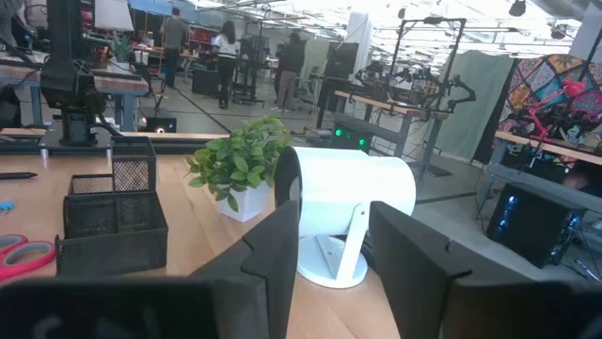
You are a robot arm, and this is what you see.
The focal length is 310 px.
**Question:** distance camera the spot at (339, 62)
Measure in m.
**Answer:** Somewhere near 4.60 m.

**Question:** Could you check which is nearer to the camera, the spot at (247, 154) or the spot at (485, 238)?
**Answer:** The spot at (247, 154).

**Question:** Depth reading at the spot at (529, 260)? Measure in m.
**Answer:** Its depth is about 2.23 m.

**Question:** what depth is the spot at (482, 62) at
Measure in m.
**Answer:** The depth is 4.04 m.

